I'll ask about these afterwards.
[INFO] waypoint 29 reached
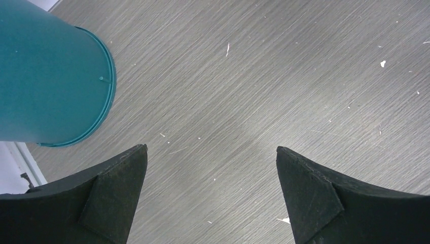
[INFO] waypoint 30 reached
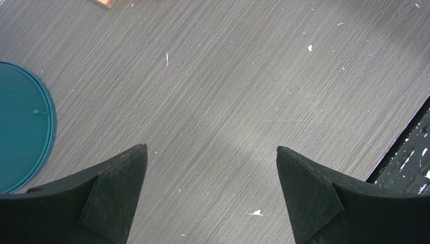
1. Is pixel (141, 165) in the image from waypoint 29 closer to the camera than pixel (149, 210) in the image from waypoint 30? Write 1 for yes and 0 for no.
1
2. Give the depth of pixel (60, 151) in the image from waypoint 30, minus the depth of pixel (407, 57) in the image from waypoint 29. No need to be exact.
0.05 meters
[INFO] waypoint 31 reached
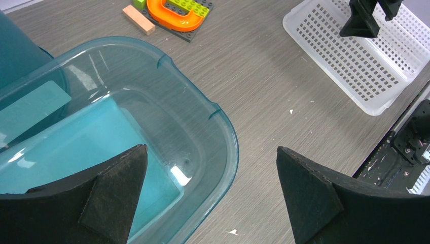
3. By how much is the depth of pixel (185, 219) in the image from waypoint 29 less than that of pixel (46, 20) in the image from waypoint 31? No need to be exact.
0.08 meters
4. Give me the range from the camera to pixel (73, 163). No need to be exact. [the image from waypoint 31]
around 0.30 meters
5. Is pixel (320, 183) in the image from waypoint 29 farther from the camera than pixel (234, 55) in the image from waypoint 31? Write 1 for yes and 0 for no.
0
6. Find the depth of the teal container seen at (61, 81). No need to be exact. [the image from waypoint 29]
around 0.31 meters
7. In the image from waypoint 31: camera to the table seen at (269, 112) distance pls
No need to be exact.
around 0.48 meters
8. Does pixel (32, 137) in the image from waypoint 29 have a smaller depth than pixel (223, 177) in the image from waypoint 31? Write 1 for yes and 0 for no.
0
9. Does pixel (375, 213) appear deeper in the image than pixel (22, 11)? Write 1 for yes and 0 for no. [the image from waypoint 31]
0
